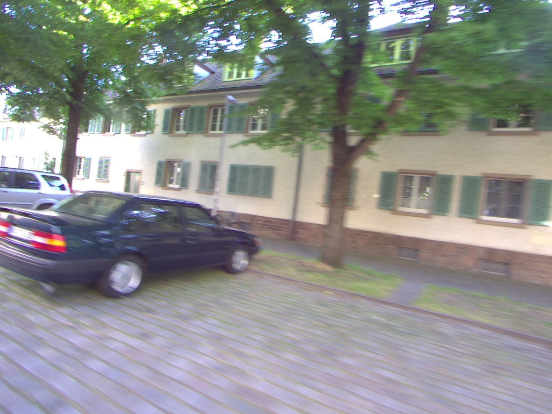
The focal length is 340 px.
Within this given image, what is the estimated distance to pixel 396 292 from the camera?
6835 mm

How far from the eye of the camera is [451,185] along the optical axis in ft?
38.1

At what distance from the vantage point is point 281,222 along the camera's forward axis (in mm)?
14633

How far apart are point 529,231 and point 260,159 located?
401 inches

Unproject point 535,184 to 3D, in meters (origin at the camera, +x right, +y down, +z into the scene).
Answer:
(7.89, -0.67, 10.52)

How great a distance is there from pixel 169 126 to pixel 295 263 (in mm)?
13062

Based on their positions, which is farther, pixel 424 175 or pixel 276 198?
pixel 276 198

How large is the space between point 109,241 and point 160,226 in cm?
127

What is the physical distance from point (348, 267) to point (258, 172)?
8.01 meters

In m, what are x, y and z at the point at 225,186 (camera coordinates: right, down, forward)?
(-2.43, -0.94, 16.36)

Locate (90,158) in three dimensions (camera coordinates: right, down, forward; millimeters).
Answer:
(-11905, -2967, 21780)

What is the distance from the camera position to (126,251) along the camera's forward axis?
4.54 m

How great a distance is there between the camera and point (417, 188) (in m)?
12.3

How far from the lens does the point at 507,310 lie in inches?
254

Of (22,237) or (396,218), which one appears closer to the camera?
(22,237)

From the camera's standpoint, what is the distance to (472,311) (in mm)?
6042

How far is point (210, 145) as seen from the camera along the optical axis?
17.0 meters

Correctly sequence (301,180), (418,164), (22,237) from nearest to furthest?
1. (22,237)
2. (418,164)
3. (301,180)

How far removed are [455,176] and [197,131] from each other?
11867 mm

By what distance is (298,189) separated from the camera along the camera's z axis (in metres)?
14.4

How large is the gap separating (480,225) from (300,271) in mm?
7050

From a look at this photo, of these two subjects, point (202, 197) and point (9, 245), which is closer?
point (9, 245)

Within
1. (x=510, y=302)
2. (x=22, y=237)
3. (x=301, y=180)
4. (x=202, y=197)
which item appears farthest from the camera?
(x=202, y=197)
